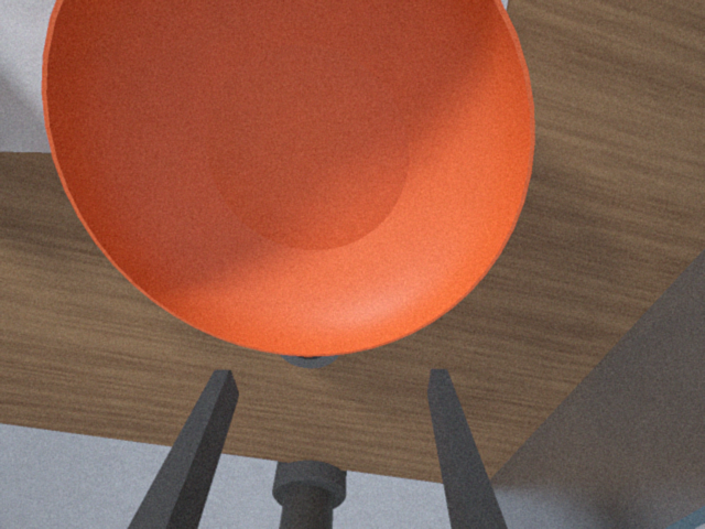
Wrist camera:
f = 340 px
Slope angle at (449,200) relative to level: 34°
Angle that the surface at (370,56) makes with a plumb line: 64°
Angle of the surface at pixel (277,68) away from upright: 90°
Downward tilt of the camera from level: 57°
